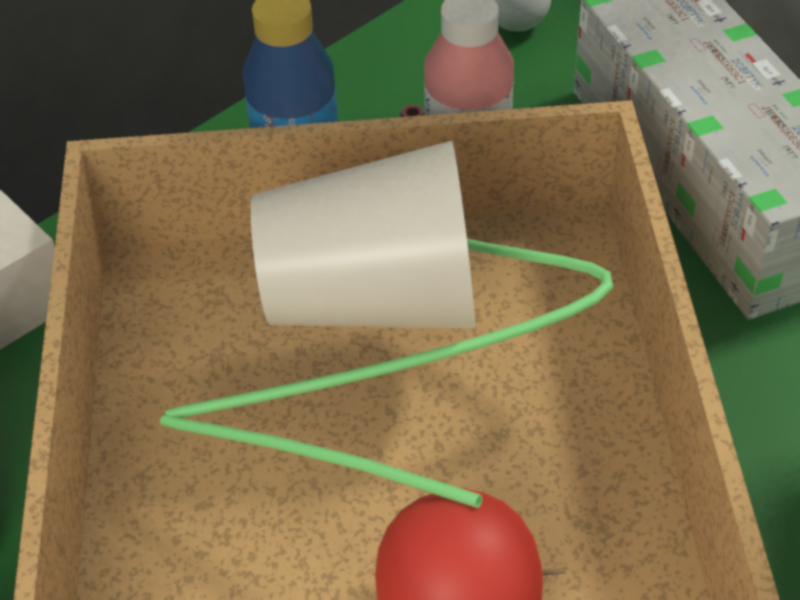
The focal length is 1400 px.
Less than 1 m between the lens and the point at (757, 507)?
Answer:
Yes
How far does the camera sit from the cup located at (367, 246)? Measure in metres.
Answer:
0.623 m
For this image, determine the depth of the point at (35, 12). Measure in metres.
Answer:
1.093 m
